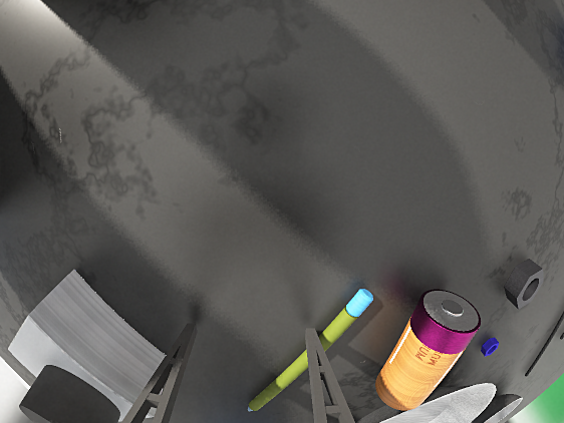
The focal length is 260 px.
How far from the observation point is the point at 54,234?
9.3 centimetres

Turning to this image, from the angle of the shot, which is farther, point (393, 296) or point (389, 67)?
point (393, 296)

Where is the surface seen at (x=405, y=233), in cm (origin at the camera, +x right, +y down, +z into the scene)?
(5.1, 0.9, 9.9)

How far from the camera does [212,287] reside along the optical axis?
0.341ft

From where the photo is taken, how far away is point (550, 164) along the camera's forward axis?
0.300 ft

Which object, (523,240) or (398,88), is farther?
(523,240)

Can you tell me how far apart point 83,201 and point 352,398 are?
0.635ft

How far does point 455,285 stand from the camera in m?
0.112

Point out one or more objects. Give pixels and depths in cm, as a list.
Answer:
- cylinder (70,409): 6.0 cm
- box (87,343): 8.3 cm
- nut (522,281): 10.4 cm
- plate (421,420): 16.9 cm
- bowl (490,411): 17.3 cm
- pen (326,341): 10.9 cm

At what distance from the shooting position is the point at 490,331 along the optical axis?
0.433ft

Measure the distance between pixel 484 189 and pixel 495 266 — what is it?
0.051 m

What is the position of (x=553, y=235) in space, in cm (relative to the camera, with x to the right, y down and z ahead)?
(18.2, 1.6, 10.8)

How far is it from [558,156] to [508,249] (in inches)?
2.59

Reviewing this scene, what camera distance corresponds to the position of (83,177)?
8.5 cm

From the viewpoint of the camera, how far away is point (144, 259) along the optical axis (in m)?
0.098

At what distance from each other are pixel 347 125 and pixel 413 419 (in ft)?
0.826

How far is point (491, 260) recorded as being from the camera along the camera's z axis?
0.109m
